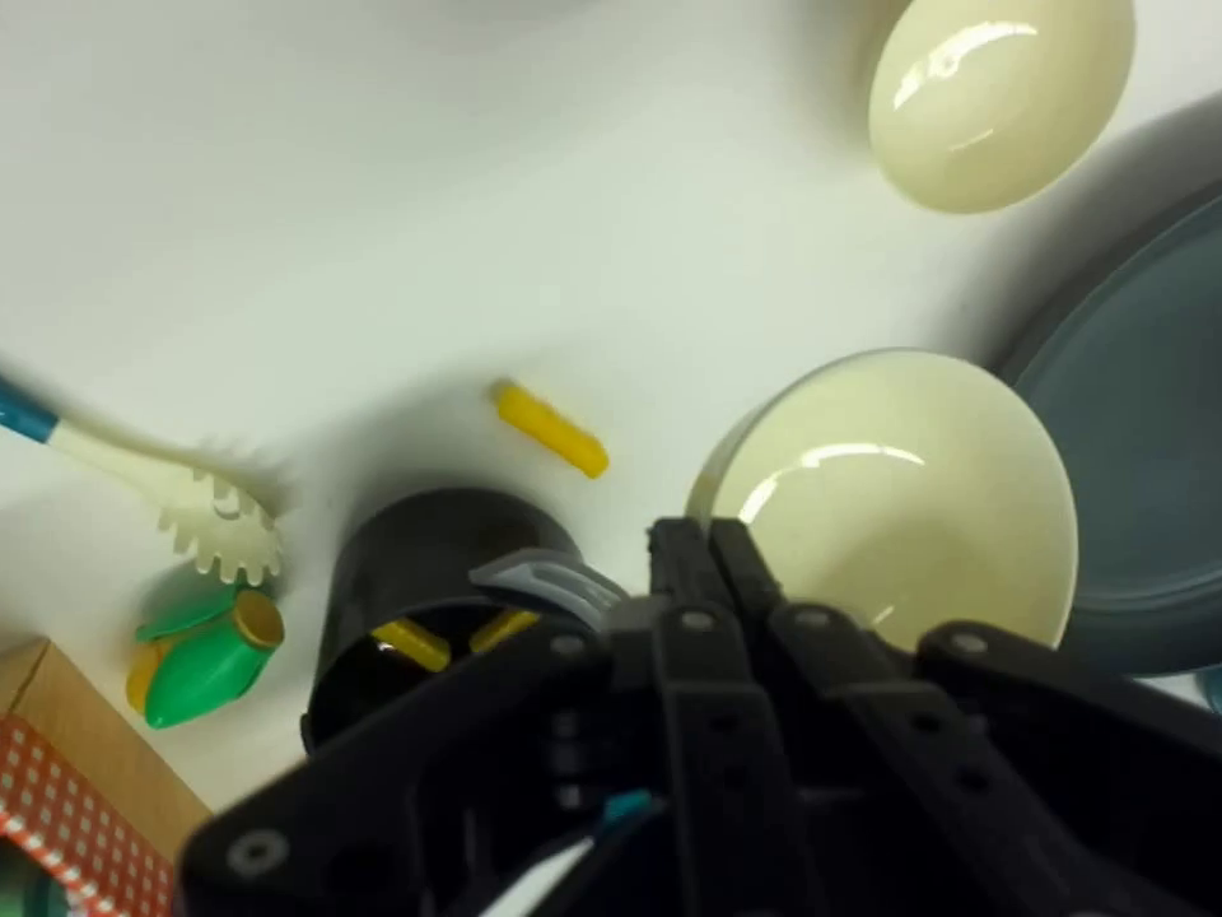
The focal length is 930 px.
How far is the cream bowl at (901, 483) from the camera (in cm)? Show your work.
True size ~ 7.3 cm
Edges: (748, 423), (1077, 568)
Size in pixels = sqrt((1077 - 748)**2 + (568 - 423)**2) = 360 px
Distance from the camera = focal length * true size / size in pixels = 930 * 7.3 / 360 = 18.9 cm
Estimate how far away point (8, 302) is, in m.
0.323
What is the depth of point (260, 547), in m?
0.371
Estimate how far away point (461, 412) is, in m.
0.368
